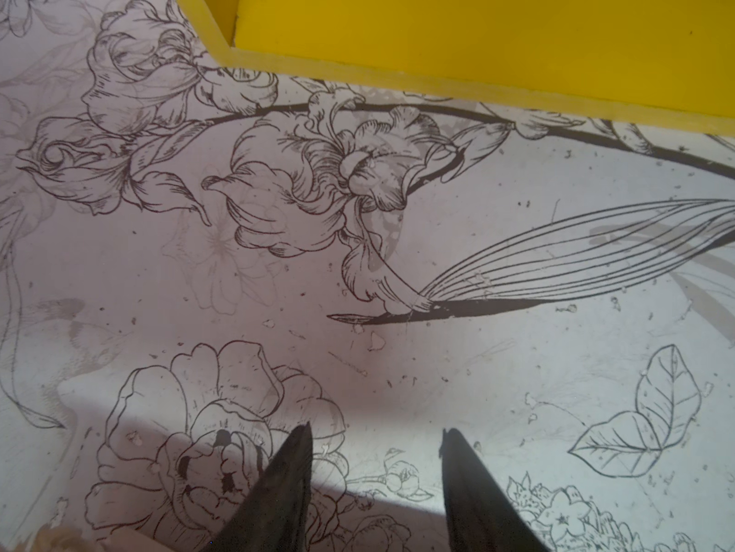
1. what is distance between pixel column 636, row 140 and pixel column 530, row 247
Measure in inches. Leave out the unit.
2.9
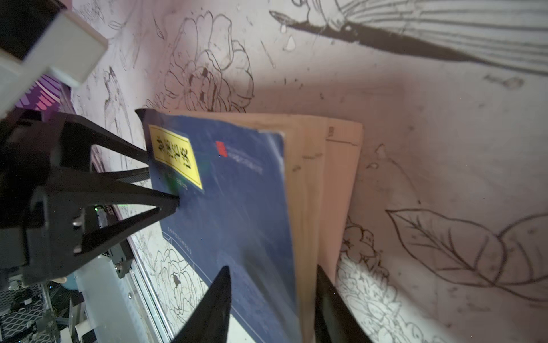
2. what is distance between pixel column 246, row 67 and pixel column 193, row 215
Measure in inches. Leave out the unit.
4.3
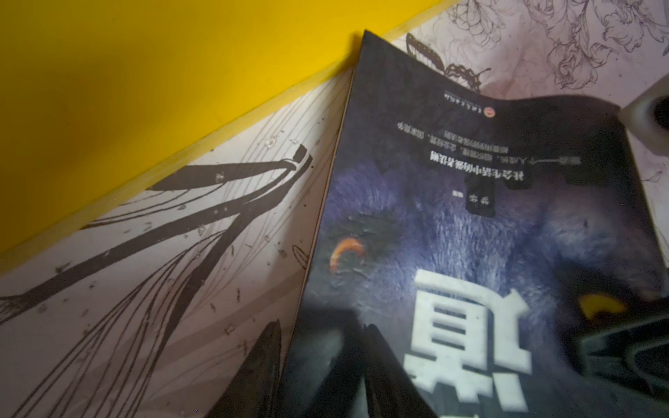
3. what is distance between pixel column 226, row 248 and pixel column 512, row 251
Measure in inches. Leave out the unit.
5.4
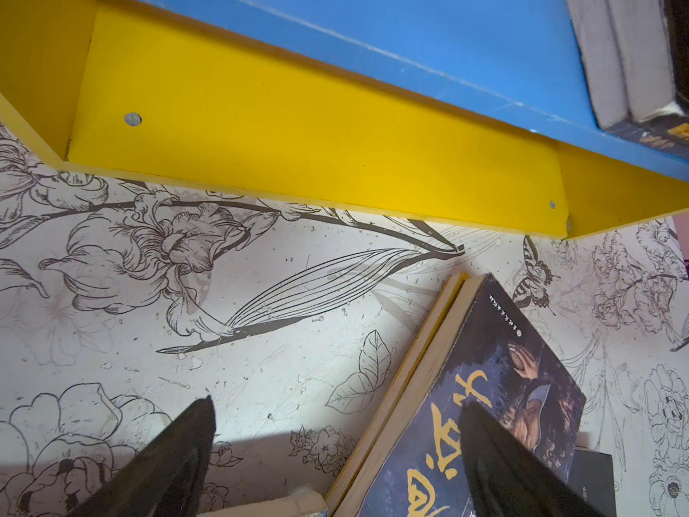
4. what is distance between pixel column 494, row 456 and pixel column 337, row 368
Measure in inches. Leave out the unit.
6.2
